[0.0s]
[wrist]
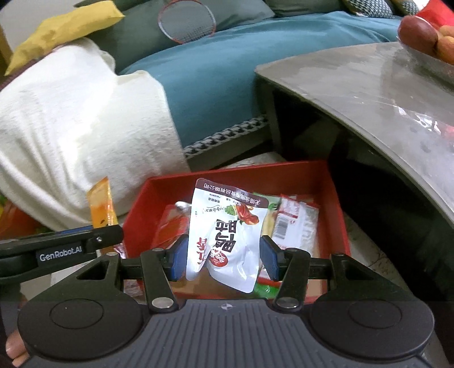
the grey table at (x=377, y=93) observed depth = 176 millimetres
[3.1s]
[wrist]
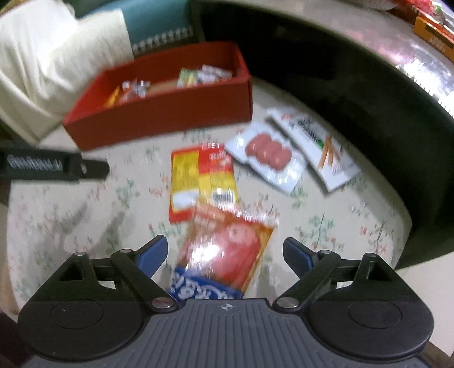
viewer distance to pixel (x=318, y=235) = 204 millimetres
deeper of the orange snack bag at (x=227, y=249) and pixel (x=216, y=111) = Pixel (x=216, y=111)
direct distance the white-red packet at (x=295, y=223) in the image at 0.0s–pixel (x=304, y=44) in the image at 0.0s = 331 millimetres
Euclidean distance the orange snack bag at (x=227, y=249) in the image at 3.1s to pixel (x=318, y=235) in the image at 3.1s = 121 millimetres
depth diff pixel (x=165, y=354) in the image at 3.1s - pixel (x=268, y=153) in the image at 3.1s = -201 millimetres
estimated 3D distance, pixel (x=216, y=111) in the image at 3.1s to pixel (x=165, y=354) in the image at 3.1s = 265 millimetres
